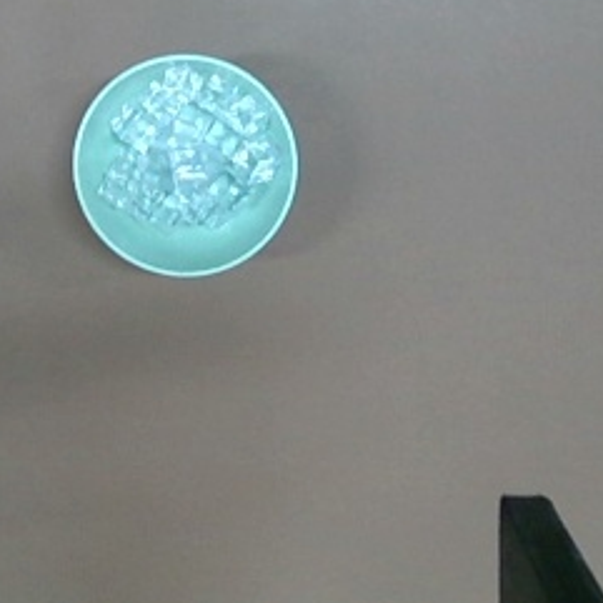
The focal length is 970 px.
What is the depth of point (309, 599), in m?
0.677
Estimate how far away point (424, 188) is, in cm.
64.1
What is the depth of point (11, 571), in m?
0.669
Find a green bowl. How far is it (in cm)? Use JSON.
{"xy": [163, 248], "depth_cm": 60.9}
